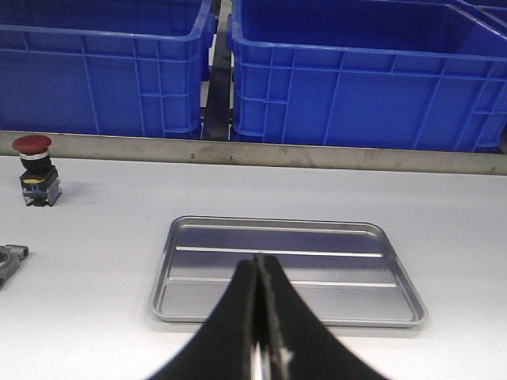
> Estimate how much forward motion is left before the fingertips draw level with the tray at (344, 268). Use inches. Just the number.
9.3
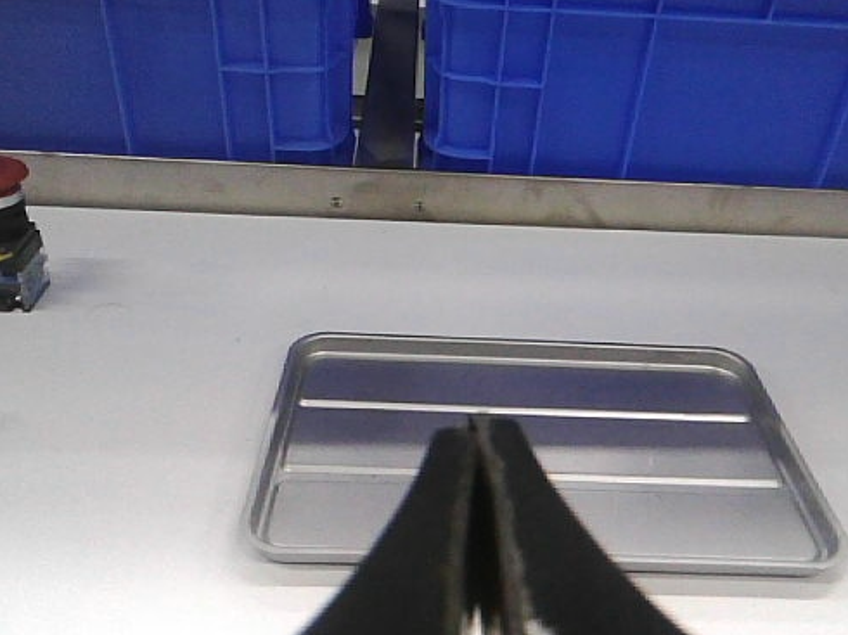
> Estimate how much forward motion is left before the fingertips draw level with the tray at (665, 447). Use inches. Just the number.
9.4
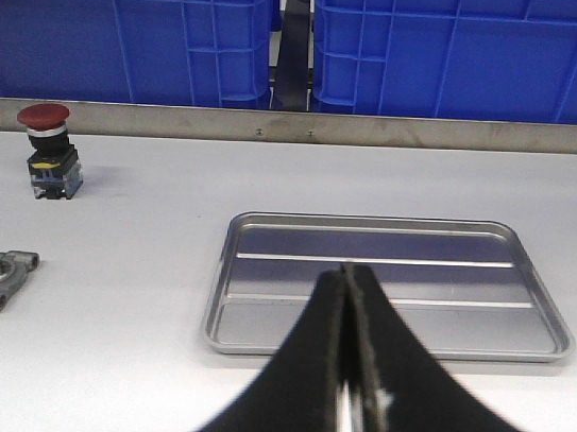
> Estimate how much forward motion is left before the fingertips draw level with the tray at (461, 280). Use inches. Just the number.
9.4
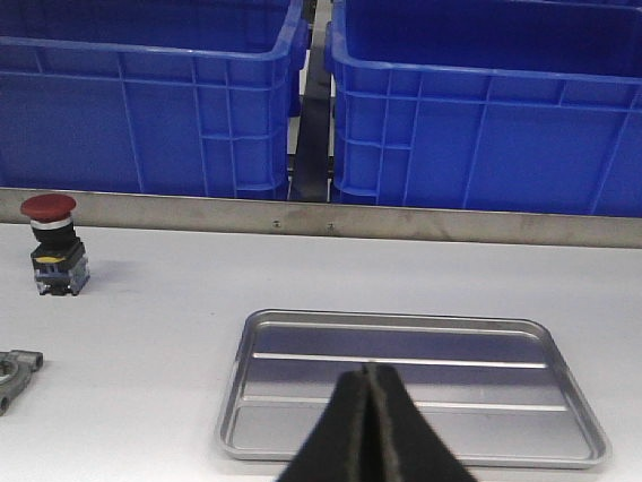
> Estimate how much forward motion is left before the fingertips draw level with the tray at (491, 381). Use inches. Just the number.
9.4
